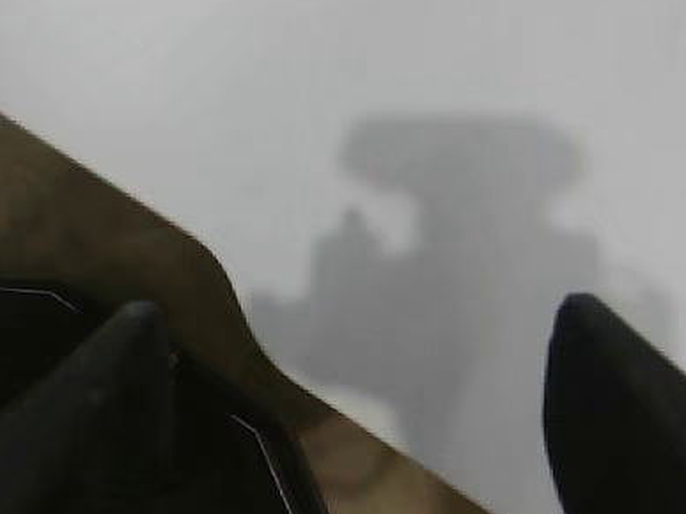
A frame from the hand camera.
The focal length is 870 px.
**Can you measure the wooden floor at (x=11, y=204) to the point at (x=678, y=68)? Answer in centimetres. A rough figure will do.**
About 90cm

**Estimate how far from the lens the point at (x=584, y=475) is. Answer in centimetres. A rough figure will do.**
About 11cm

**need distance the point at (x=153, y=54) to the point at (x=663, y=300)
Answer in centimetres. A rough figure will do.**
About 21cm

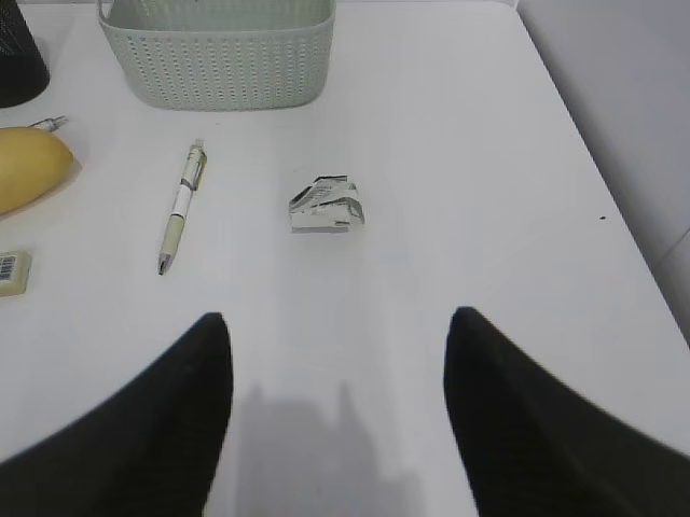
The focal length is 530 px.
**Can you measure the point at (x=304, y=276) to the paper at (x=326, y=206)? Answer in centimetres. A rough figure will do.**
About 7cm

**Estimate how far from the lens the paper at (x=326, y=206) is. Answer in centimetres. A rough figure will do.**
About 43cm

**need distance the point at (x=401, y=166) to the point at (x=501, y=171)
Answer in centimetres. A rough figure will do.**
About 9cm

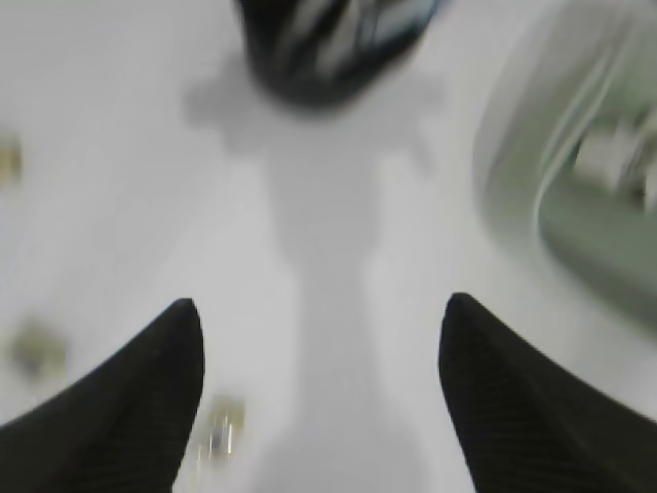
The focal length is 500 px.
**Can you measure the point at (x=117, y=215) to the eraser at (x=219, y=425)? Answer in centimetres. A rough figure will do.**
About 13cm

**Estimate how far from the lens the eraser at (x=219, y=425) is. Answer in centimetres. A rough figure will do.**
About 30cm

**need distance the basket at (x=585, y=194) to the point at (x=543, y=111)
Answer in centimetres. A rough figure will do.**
About 6cm

